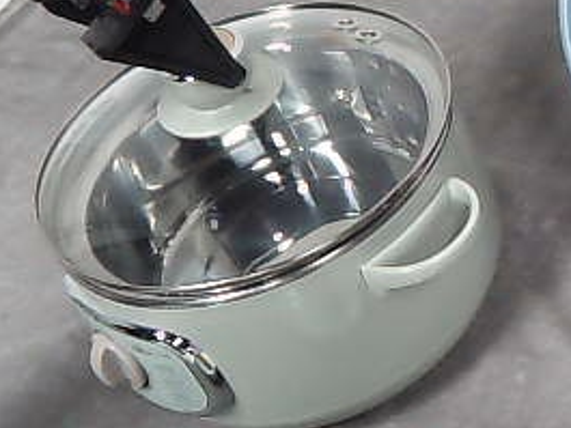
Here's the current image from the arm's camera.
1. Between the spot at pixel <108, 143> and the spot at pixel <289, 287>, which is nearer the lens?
the spot at pixel <289, 287>
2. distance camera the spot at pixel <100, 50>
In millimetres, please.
approximately 488 mm
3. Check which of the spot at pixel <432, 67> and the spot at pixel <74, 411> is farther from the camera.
the spot at pixel <74, 411>
